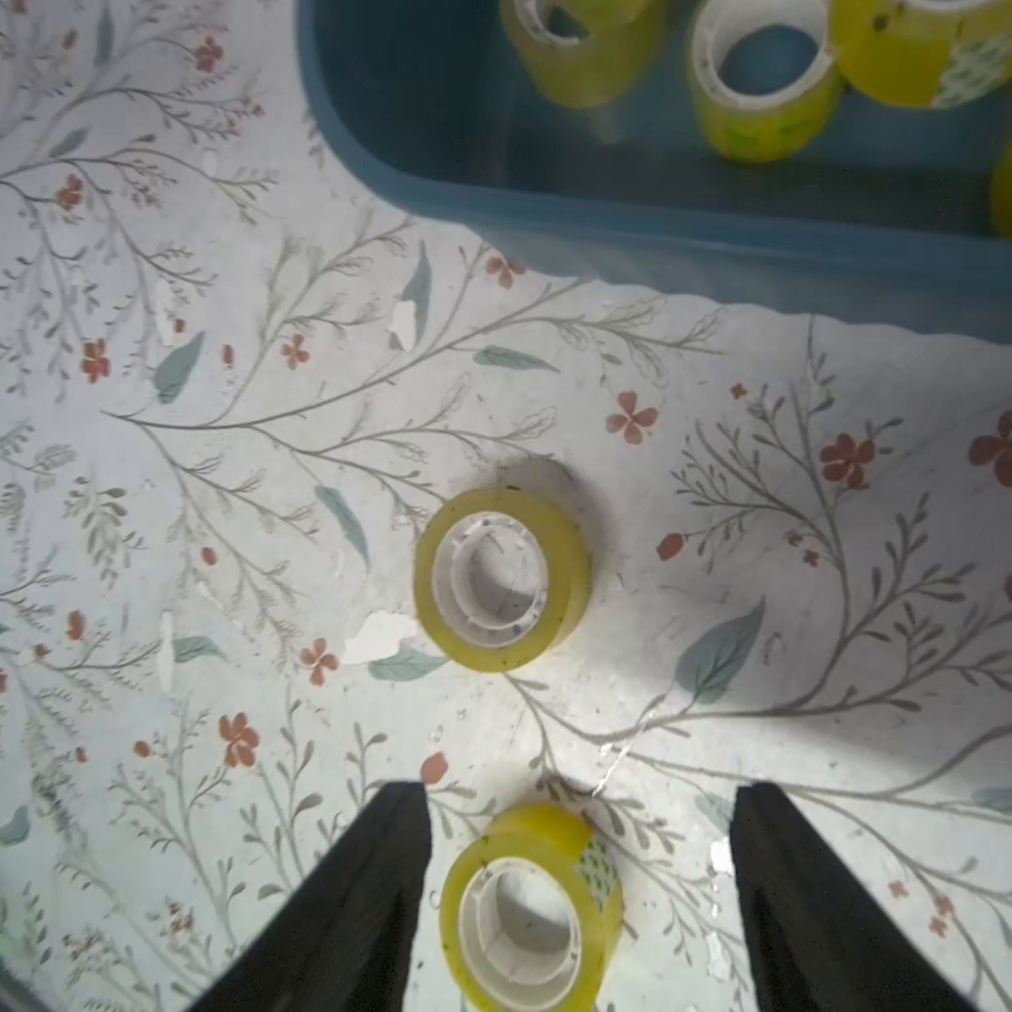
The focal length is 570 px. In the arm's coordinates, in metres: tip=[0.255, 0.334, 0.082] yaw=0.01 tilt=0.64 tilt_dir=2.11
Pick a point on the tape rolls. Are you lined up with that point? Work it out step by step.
Tape rolls: at (502, 579)
Going straight down, the gripper lands at: (665, 711)
Offset right in the image ≈ -0.052 m
Offset up in the image ≈ 0.033 m
Image right, in the arm's axes = (cos(yaw), sin(yaw)) = (cos(0.01), sin(0.01)) = (1.000, 0.010)
Image up, in the arm's axes = (-sin(yaw), cos(yaw)) = (-0.010, 1.000)
Move = offset right × image right + offset up × image up = -0.052 × (1.000, 0.010) + 0.033 × (-0.010, 1.000) = (-0.052, 0.032) m
Goal = tip + move = (0.255, 0.334) + (-0.052, 0.032) = (0.203, 0.366) m
Distance to move = √((-0.052)² + 0.032²) = 0.061 m
Lined up (within 0.02 m)? 0.061 ≥ 0.02, so no
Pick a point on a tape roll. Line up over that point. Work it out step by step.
Tape roll: at (531, 912)
Going straight down, the gripper lands at: (665, 711)
Offset right in the image ≈ -0.042 m
Offset up in the image ≈ -0.060 m
Image right, in the arm's axes = (cos(yaw), sin(yaw)) = (cos(0.01), sin(0.01)) = (1.000, 0.010)
Image up, in the arm's axes = (-sin(yaw), cos(yaw)) = (-0.010, 1.000)
Move = offset right × image right + offset up × image up = -0.042 × (1.000, 0.010) + (-0.060) × (-0.010, 1.000) = (-0.041, -0.060) m
Goal = tip + move = (0.255, 0.334) + (-0.041, -0.060) = (0.214, 0.274) m
Distance to move = √((-0.041)² + (-0.060)²) = 0.073 m
Lined up already (within 0.02 m)? 0.073 ≥ 0.02, so no
